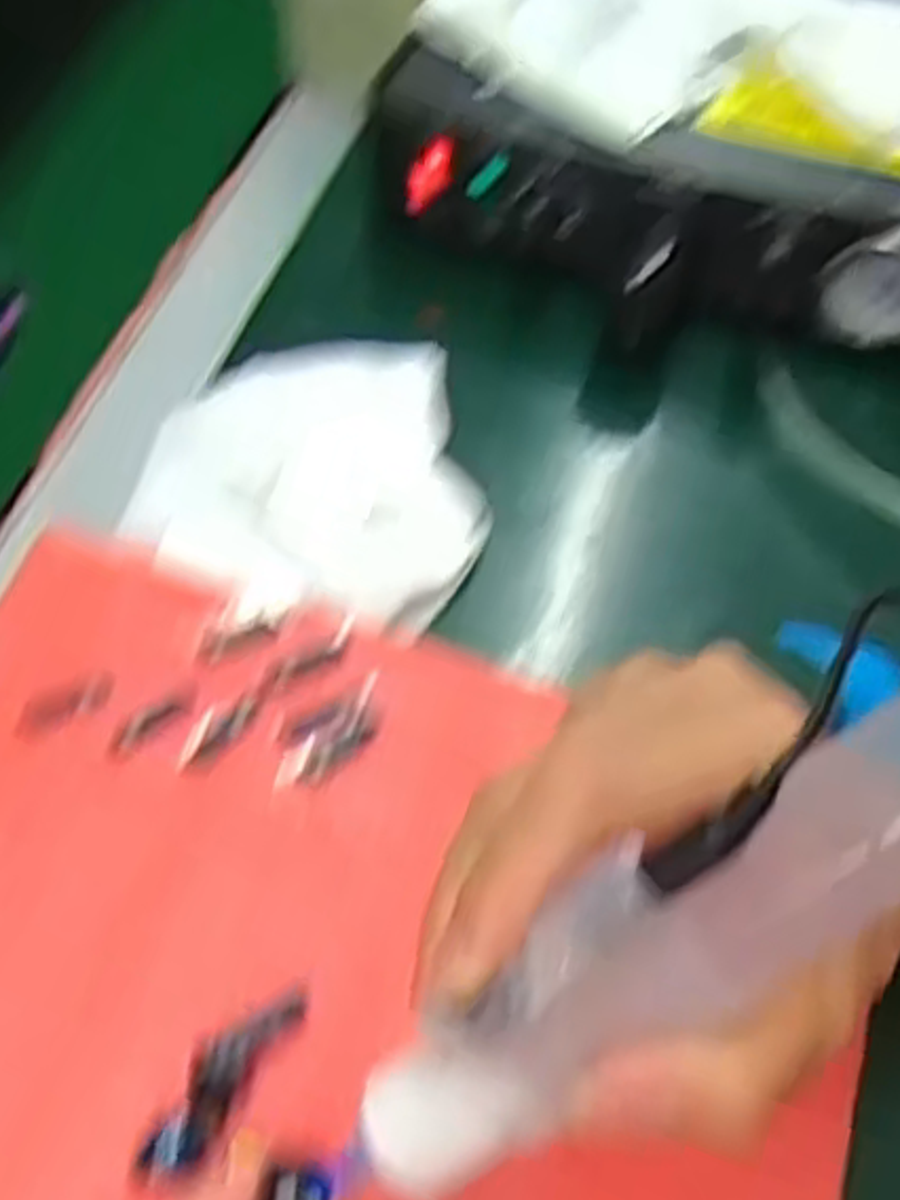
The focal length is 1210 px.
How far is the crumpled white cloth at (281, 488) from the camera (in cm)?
39.3
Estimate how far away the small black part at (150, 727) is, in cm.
34.7
